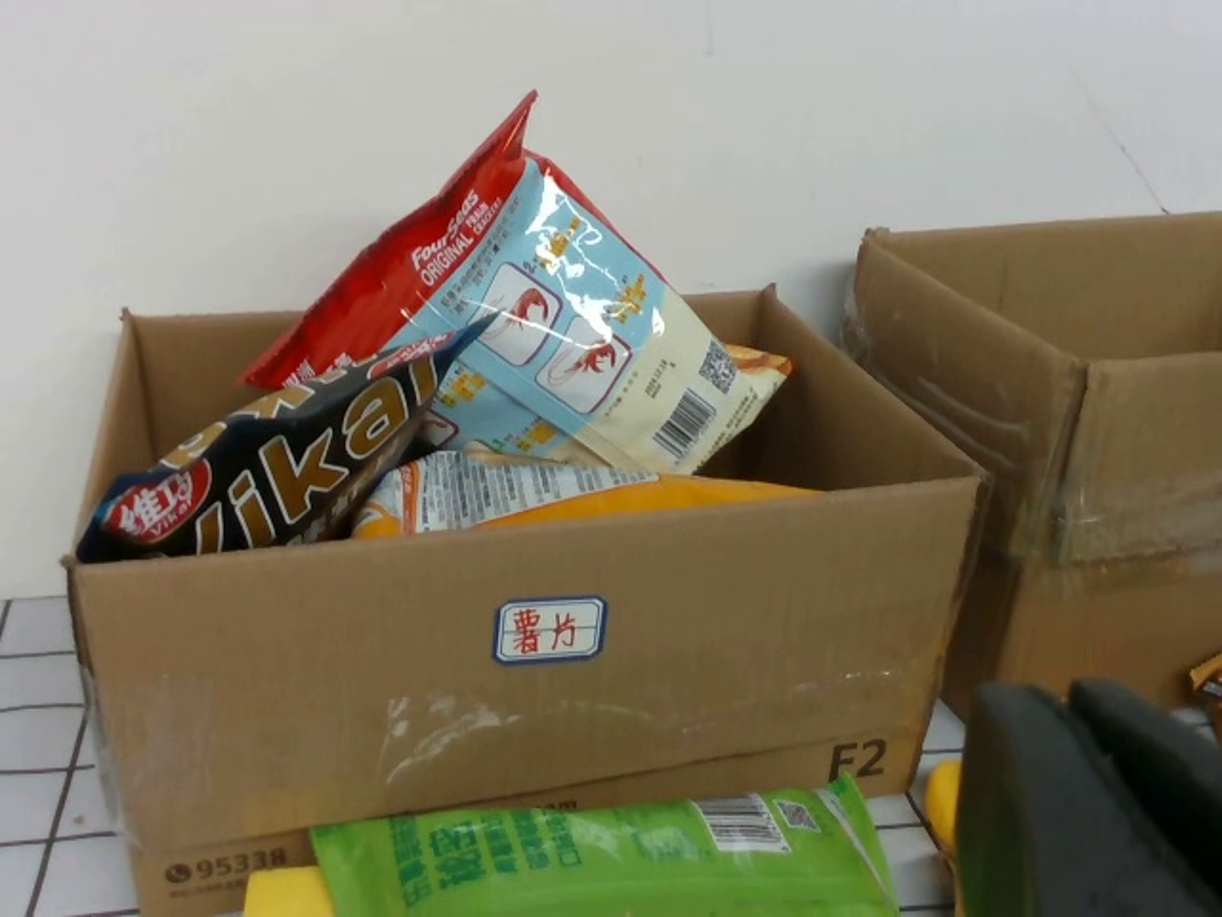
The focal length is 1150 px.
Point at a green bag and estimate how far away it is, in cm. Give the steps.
Location: (791, 851)
Opposite edges: (316, 847), (879, 847)
Apparent span = 879 - 316 = 563 px
True span ≈ 19.9 cm
Distance = focal length * true span / apparent span = 1150 * 19.9 / 563 = 40.6 cm
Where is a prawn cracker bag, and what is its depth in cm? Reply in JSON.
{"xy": [596, 367], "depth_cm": 47.7}
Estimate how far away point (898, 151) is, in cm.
57.4
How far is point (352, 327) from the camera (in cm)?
46.3
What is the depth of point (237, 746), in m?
0.367
